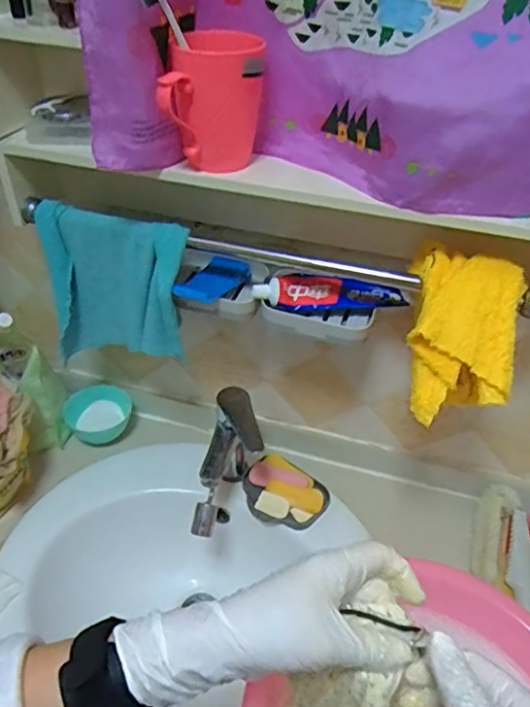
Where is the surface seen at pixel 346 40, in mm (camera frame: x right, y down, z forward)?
(75, -288, 505)

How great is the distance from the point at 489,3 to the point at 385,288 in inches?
11.42

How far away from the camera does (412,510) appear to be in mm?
799

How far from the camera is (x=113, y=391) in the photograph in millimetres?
885

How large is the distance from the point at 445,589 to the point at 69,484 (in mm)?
515

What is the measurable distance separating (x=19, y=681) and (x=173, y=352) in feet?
1.332

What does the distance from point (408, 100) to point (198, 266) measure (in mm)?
319

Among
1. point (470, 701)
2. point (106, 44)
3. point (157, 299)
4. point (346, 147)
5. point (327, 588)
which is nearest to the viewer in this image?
point (470, 701)

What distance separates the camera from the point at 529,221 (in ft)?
1.631

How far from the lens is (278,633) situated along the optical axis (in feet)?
1.005

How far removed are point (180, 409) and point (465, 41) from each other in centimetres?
64.6

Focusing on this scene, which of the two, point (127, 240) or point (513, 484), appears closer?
point (127, 240)

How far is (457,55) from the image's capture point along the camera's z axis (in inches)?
17.18

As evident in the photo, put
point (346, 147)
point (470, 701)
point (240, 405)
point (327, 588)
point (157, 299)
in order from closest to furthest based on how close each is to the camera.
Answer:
point (470, 701) < point (327, 588) < point (346, 147) < point (157, 299) < point (240, 405)

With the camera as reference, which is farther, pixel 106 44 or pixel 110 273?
pixel 110 273

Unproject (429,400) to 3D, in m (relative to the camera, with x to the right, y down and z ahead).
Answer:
(0.158, 0.045, 0.527)

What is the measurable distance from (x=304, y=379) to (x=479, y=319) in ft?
1.102

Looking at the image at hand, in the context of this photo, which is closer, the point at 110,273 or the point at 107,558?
the point at 110,273

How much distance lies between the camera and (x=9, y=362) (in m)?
0.775

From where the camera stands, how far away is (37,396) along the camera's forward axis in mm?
784

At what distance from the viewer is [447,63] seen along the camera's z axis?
44.1 cm

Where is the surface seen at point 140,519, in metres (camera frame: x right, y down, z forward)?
(-0.171, 0.227, 0.753)

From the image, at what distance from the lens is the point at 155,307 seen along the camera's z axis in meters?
0.625
